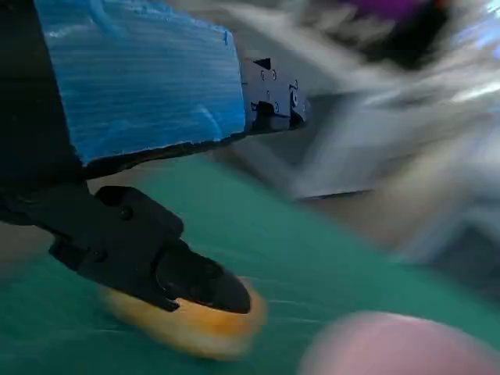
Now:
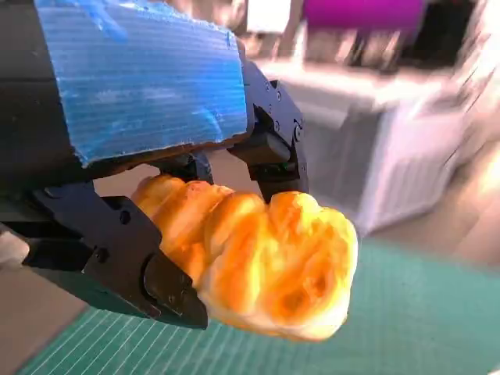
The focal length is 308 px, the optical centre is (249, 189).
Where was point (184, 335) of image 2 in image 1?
hidden
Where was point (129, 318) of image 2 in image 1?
hidden
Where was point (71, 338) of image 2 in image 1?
hidden
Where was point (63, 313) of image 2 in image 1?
hidden
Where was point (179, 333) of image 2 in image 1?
hidden
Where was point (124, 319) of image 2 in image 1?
hidden
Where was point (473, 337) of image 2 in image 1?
[410, 295]
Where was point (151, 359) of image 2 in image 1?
hidden
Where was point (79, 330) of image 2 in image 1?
hidden
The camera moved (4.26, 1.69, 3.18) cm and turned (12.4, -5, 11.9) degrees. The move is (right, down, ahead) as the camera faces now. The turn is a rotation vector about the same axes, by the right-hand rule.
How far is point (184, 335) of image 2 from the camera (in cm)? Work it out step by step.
In image 1: hidden, so can't triangulate
Depth by eye ≈ 24.4 cm
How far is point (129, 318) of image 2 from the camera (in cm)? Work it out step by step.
In image 1: hidden, so can't triangulate
Depth by eye ≈ 25.6 cm
